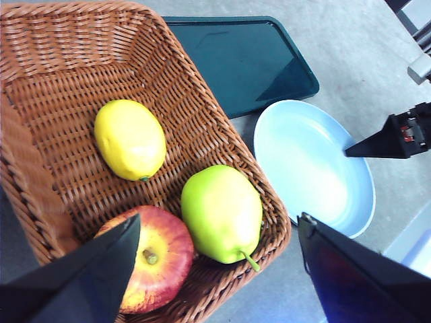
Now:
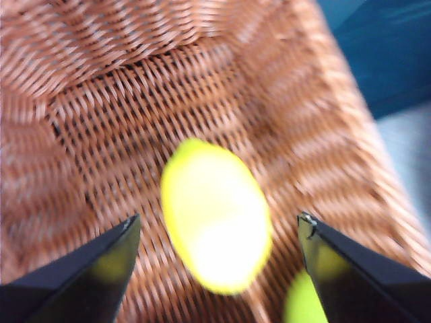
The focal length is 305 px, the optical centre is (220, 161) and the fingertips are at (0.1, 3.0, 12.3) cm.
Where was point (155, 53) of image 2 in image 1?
[82, 66]
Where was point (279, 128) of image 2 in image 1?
[168, 112]
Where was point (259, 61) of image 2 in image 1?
[151, 76]
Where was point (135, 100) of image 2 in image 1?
[71, 90]
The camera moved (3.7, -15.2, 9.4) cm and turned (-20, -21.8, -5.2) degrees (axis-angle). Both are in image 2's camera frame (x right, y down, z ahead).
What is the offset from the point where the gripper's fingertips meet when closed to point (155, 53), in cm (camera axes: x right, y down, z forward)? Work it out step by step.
Same point in image 1: (82, 66)
Lens distortion: small
Without the rotation = (82, 66) rotated by (20, 21.8, 5.2) degrees = (209, -64)
Disparity in y = -64 − 53 = -117 px
Pixels from centre = -64 − 161 = -225 px
Depth = (focal length × move down − pixels from centre × move ahead) / disparity = (305 × (-15.2) − (-225) × 9.4) / (-117) = (-4636 − (-2115)) / (-117) = -2521 / (-117) = 21.5 cm
Right of the camera = (x − centre x) × depth / focal length = (155 − 220) × 21.5 / 305 = -4.6 cm
Down from the camera = (y − centre y) × depth / focal length = (53 − 161) × 21.5 / 305 = -7.6 cm
Offset = (right, down, depth) − fingertips = (-4.6, -7.6, 21.5) − (0.1, 3.0, 12.3) = (-4.7, -10.6, 9.2) cm
Would closing now pinch that exact spot? no
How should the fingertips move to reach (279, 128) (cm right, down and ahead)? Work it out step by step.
Same point in image 1: (168, 112)
Lens distortion: small
Without the rotation = (168, 112) rotated by (20, 21.8, 5.2) degrees = (298, -11)
Disparity in y = -11 − 128 = -139 px
Pixels from centre = -11 − 161 = -172 px
Depth = (focal length × move down − pixels from centre × move ahead) / disparity = (305 × (-15.2) − (-172) × 9.4) / (-139) = (-4636 − (-1616.8)) / (-139) = -3019.2 / (-139) = 21.7 cm
Right of the camera = (x − centre x) × depth / focal length = (279 − 220) × 21.7 / 305 = 4.2 cm
Down from the camera = (y − centre y) × depth / focal length = (128 − 161) × 21.7 / 305 = -2.3 cm
Offset = (right, down, depth) − fingertips = (4.2, -2.3, 21.7) − (0.1, 3.0, 12.3) = (4.1, -5.3, 9.4) cm
Would closing now pinch that exact spot? no
